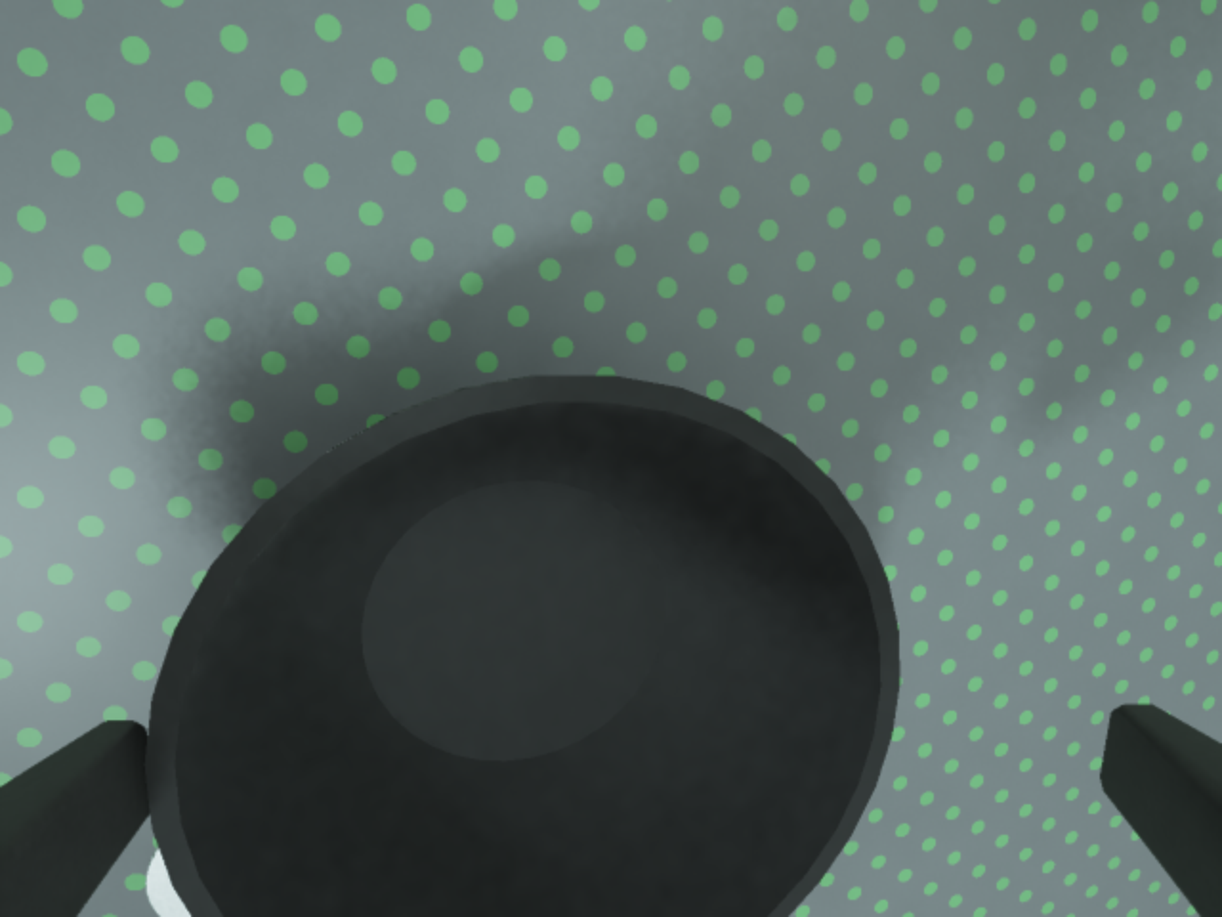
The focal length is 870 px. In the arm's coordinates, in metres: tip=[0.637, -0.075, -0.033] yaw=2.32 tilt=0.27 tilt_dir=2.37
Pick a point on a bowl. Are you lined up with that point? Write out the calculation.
Bowl: pixel (529, 671)
Spot straight below the gripper: (550, 591)
Error right in the image ≈ -0.004 m
Error up in the image ≈ -0.013 m
Image right, in the arm's axes = (cos(yaw), sin(yaw)) = (cos(2.32), sin(2.32)) = (-0.681, 0.732)
Image up, in the arm's axes = (-sin(yaw), cos(yaw)) = (-0.732, -0.681)
Move = error right × image right + error up × image up = -0.004 × (-0.681, 0.732) + (-0.013) × (-0.732, -0.681) = (0.012, 0.006) m
Target = tip + move = (0.637, -0.075) + (0.012, 0.006) = (0.649, -0.069) m
Length of the move = √(0.012² + 0.006²) = 0.013 m
Lined up (within 0.02 m)? 0.013 < 0.02, so yes
